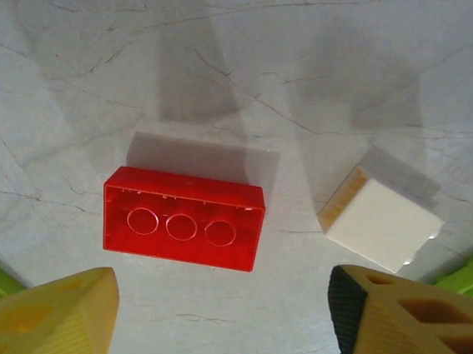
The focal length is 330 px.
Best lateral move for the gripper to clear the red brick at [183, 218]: right.
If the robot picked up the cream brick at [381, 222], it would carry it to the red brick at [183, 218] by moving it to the left in the frame.
